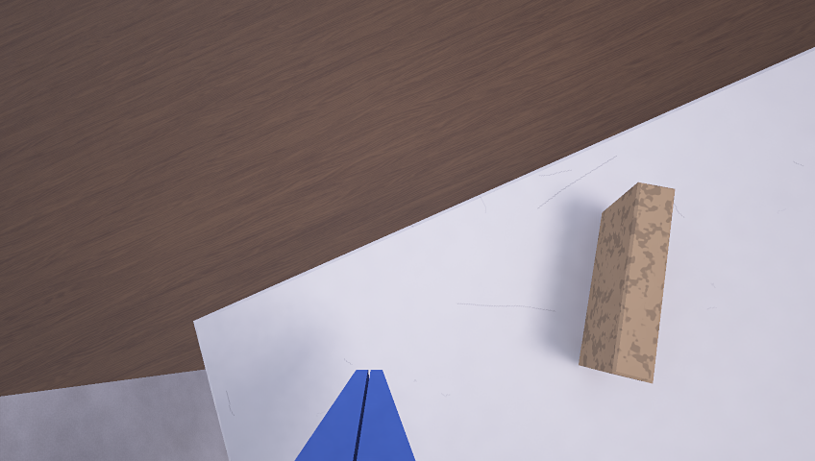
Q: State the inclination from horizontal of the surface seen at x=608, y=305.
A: 90 deg
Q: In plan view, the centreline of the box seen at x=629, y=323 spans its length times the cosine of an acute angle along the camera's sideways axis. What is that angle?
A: 75 deg
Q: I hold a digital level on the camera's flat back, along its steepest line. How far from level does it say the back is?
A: 16 deg
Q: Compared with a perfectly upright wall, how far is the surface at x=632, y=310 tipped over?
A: 90 deg
